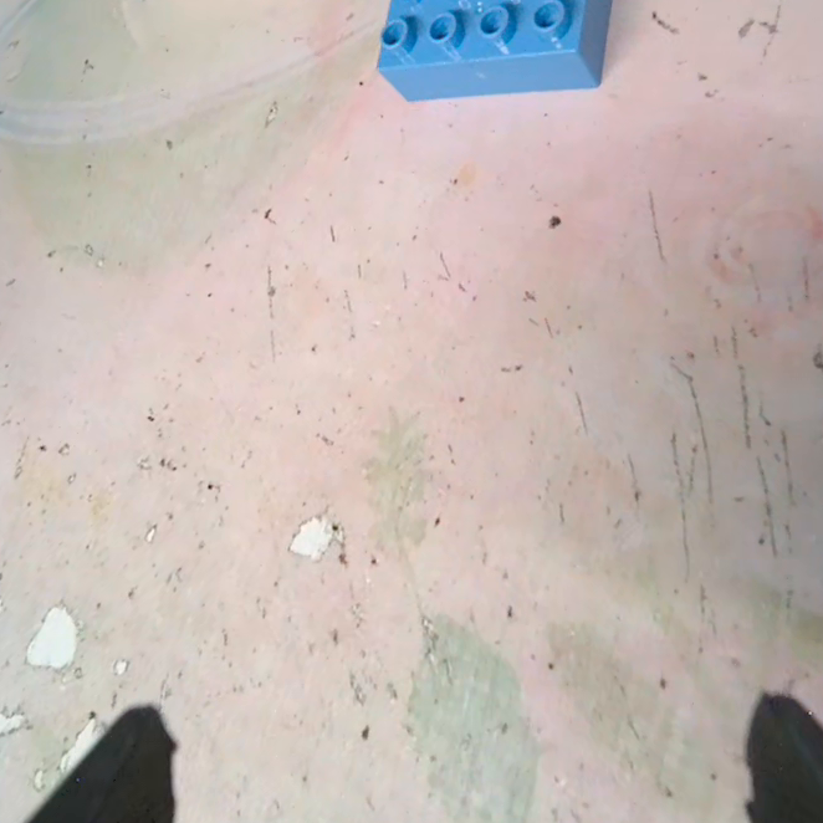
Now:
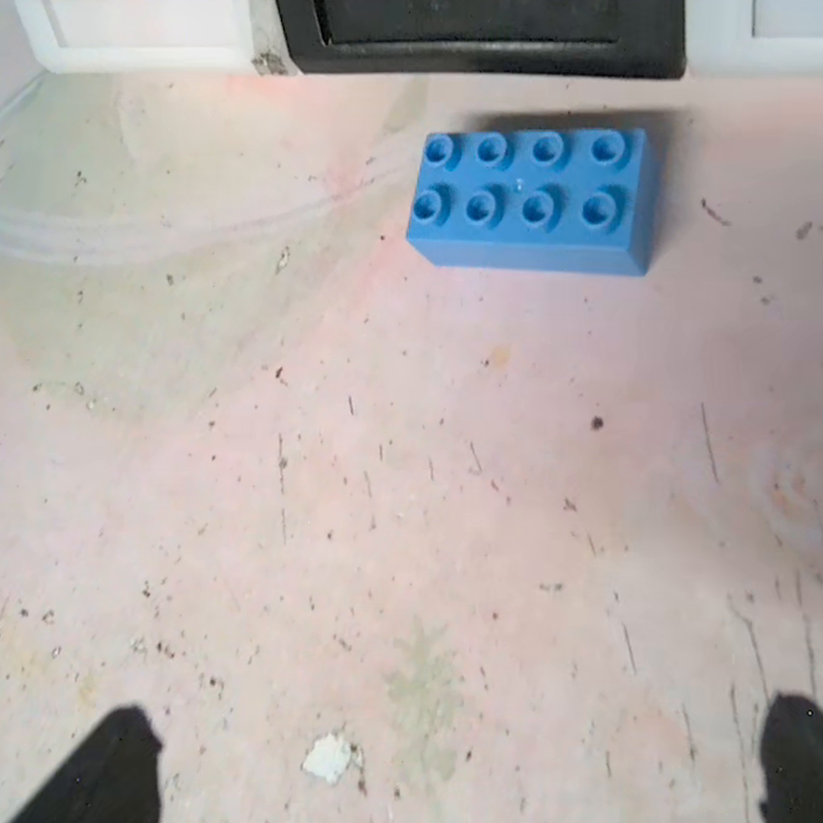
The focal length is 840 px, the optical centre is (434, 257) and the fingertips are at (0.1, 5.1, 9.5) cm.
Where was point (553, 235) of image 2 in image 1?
[509, 47]
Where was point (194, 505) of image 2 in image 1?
[192, 337]
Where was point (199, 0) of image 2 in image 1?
out of view
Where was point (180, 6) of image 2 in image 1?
out of view
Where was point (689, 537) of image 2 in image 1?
[636, 311]
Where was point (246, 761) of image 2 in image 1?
[240, 550]
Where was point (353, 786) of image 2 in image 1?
[335, 559]
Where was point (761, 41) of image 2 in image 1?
out of view
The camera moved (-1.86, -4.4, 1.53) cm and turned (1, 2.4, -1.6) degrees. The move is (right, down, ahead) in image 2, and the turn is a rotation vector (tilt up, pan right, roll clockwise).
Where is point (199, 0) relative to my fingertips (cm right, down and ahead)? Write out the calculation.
Match in image 1: out of view, so can't triangulate
Depth by eye ~ 27.2 cm
Right of the camera ~ -7.6 cm
Down from the camera ~ -7.8 cm
From the fingertips = (right, down, depth) - fingertips = (-7.6, -7.8, 27.2) - (0.1, 5.1, 9.5) = (-7.7, -12.9, 17.7) cm
If I closed now, would that point be between the fingertips? no
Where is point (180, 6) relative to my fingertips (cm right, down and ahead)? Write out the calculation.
Match in image 1: out of view, so can't triangulate
Depth by eye ~ 27.8 cm
Right of the camera ~ -8.4 cm
Down from the camera ~ -7.8 cm
From the fingertips = (right, down, depth) - fingertips = (-8.4, -7.8, 27.8) - (0.1, 5.1, 9.5) = (-8.5, -12.9, 18.3) cm
If I closed now, would that point be between the fingertips? no
